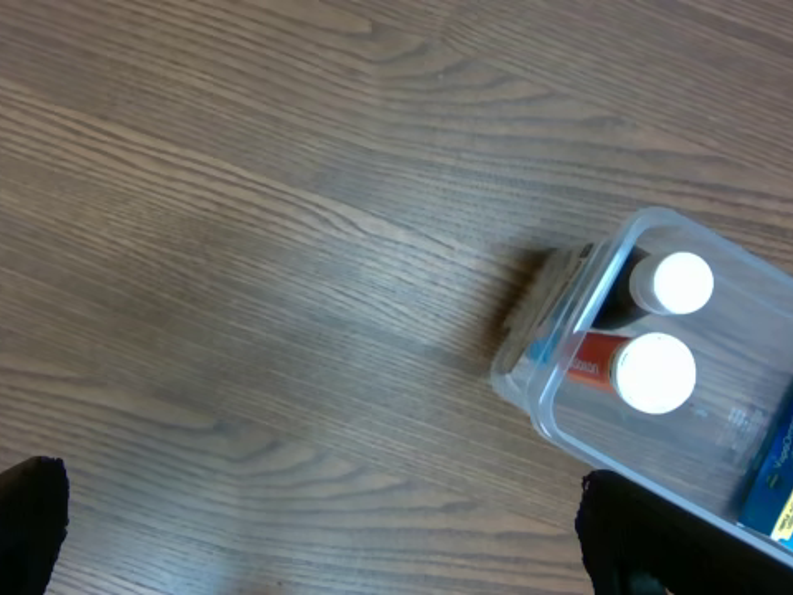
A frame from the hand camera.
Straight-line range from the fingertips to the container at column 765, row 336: 42.3 cm.
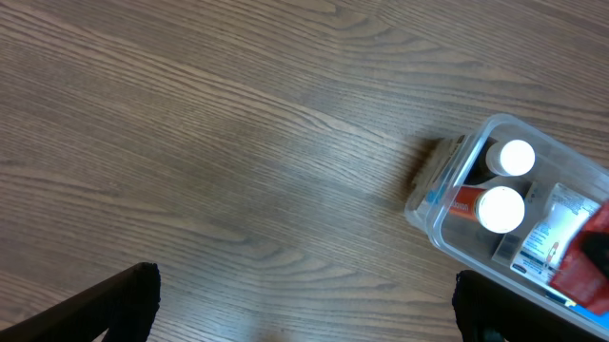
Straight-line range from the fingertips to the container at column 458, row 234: 32.9 cm.
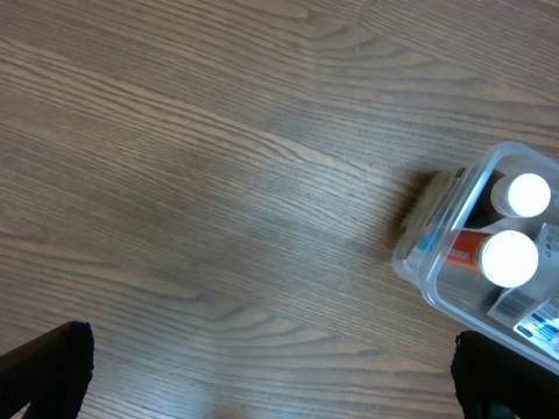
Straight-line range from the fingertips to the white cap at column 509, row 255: 19.1 cm.
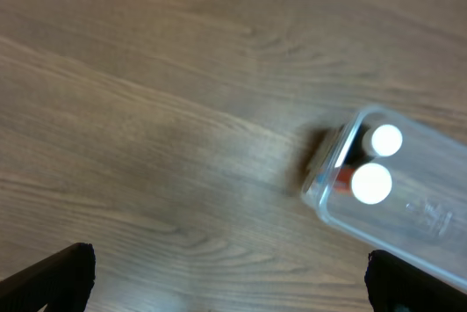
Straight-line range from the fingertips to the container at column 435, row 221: 41.7 cm.
